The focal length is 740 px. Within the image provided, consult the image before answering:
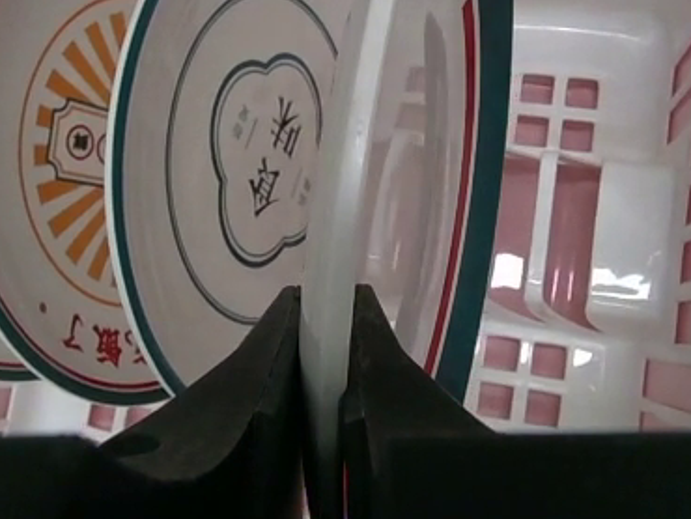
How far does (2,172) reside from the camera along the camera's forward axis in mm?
210

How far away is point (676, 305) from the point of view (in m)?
0.24

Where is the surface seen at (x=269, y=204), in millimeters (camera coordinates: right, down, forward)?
(-27, -20, 260)

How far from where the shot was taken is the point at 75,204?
0.788ft

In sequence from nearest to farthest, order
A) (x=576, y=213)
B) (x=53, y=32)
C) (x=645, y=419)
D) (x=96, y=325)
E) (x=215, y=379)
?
(x=215, y=379) → (x=53, y=32) → (x=96, y=325) → (x=645, y=419) → (x=576, y=213)

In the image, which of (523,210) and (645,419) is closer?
(645,419)

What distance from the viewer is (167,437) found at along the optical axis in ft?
0.25

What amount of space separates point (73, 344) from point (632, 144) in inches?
9.20

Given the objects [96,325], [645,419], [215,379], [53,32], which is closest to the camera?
[215,379]

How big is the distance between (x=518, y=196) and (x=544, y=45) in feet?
0.23

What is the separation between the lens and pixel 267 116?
254mm

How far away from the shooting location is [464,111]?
21.4 centimetres

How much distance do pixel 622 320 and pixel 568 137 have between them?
9.3 centimetres

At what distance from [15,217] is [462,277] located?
5.38 inches

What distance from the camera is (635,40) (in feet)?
1.03

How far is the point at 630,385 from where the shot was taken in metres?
0.29

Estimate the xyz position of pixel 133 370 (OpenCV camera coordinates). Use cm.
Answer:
(-7.3, 3.8, 25.7)

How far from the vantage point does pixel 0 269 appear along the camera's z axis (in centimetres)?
20.8

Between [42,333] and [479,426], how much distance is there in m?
0.18

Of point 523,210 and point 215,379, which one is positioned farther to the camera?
point 523,210

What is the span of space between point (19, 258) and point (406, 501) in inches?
8.20

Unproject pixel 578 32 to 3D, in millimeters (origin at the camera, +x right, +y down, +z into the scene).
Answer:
(104, -102, 323)

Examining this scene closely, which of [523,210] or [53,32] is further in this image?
[523,210]
